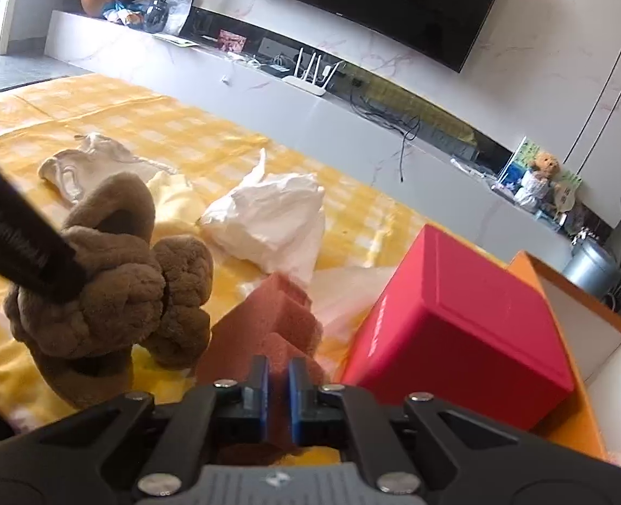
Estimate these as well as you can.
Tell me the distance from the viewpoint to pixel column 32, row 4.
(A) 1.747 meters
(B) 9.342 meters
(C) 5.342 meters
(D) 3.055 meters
A
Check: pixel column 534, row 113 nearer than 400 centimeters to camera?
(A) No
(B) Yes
B
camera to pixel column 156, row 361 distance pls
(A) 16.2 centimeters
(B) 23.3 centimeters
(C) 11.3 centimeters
B
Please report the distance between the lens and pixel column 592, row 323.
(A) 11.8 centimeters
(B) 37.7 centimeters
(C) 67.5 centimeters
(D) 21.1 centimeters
B
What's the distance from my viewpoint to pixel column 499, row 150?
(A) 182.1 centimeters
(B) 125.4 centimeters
A
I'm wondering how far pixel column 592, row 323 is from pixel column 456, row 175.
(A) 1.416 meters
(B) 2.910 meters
A
